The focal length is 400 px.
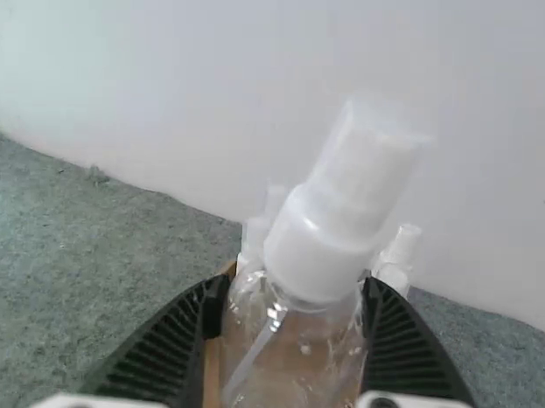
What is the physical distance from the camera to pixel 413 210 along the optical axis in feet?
1.271

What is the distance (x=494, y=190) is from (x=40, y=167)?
522 mm

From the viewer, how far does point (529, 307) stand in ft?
1.251

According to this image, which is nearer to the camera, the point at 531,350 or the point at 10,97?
the point at 531,350

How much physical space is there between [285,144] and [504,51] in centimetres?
19.9

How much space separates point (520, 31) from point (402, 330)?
30.0 cm

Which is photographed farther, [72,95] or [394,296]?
[72,95]

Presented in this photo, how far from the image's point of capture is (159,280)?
0.365 metres

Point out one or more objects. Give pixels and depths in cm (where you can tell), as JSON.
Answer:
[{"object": "white wall", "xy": [122, 65], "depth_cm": 43.2}, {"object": "bottle", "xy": [327, 223]}]

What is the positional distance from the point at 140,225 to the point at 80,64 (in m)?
0.203

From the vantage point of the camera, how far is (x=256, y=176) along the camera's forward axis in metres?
0.433

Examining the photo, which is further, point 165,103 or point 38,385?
point 165,103

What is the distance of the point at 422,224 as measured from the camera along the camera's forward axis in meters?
0.391

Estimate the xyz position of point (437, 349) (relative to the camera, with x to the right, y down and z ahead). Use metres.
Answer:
(0.038, 0.033, 0.092)

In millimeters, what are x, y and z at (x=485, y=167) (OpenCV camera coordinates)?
(185, -32, 347)

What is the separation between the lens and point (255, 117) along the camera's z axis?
1.316 feet

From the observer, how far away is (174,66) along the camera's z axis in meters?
0.410

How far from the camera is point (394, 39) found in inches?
13.12
